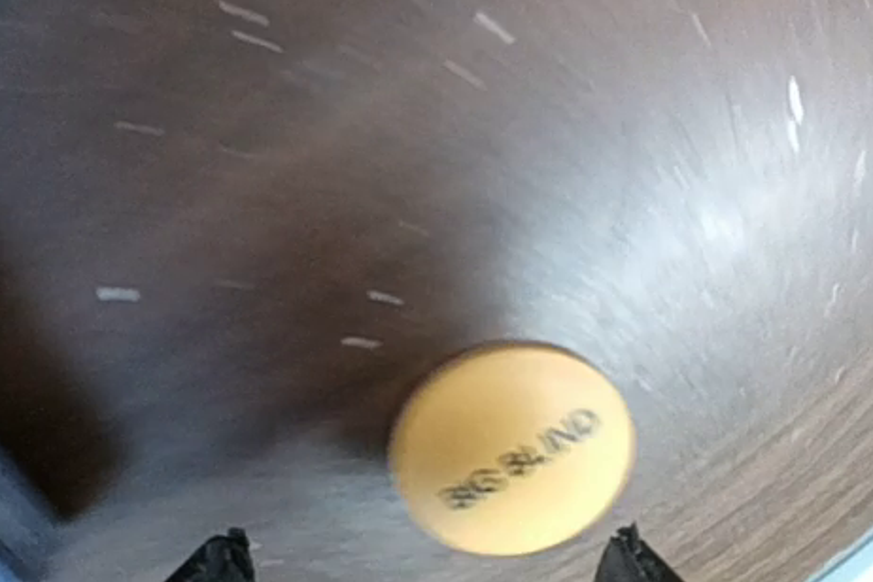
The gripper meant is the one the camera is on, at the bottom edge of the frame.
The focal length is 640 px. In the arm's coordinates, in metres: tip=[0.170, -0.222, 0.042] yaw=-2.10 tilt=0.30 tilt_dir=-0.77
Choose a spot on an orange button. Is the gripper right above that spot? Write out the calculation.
Orange button: at (511, 452)
Going straight down, the gripper lands at: (415, 484)
Error right in the image ~ 0.019 m
Error up in the image ~ 0.007 m
Image right, in the arm's axes = (cos(yaw), sin(yaw)) = (cos(-2.10), sin(-2.10)) = (-0.505, -0.863)
Image up, in the arm's axes = (-sin(yaw), cos(yaw)) = (0.863, -0.505)
Move = error right * image right + error up * image up = 0.019 * (-0.505, -0.863) + 0.007 * (0.863, -0.505) = (-0.004, -0.020) m
Target = tip + move = (0.170, -0.222) + (-0.004, -0.020) = (0.166, -0.242) m
Length of the move = sqrt((-0.004)**2 + (-0.020)**2) = 0.02040 m
Lined up (within 0.02 m)? 0.02040 >= 0.02, so no
